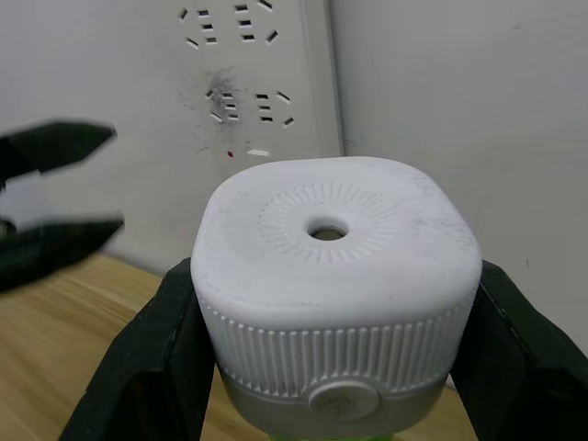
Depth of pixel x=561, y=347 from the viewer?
0.060 m
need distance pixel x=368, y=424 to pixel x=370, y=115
0.166 m
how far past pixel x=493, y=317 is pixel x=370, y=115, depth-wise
0.132 m
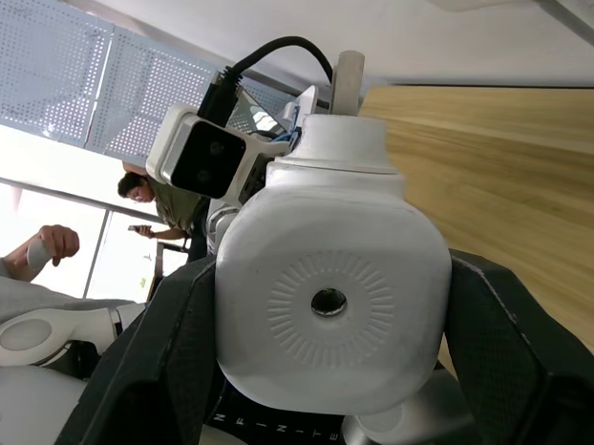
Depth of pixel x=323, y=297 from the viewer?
0.089 m
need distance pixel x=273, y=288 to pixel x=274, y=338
0.012 m
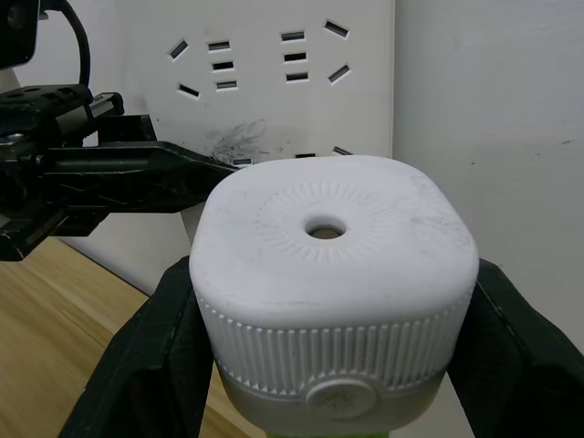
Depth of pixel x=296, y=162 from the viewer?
0.096 m
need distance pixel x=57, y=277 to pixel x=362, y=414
0.506 m
